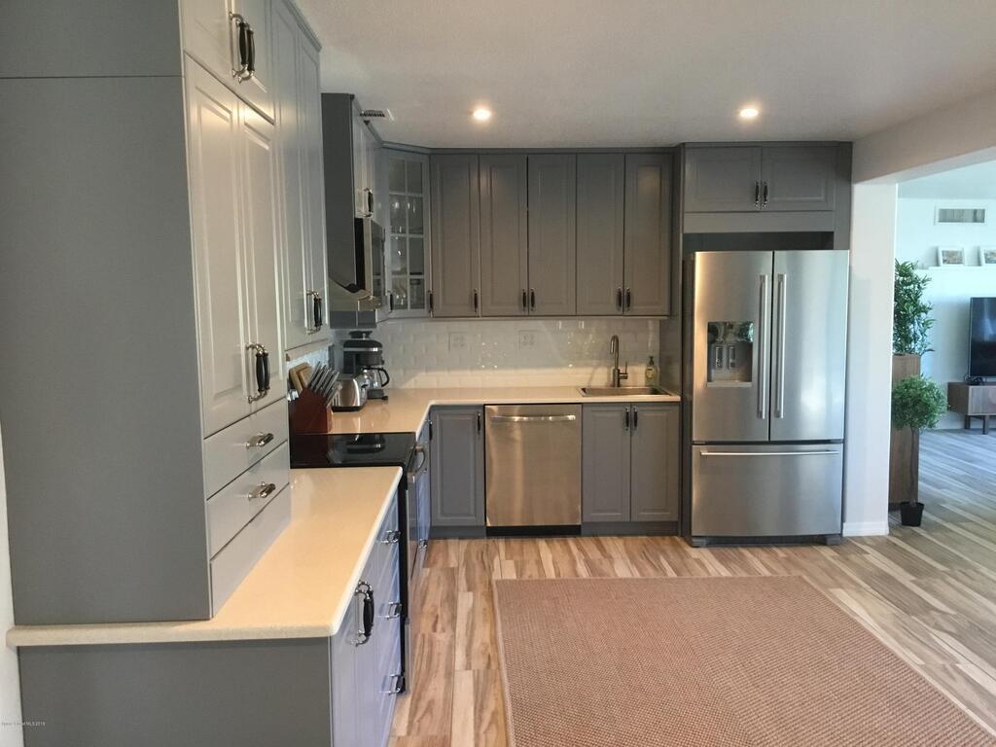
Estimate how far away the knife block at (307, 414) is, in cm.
422.0
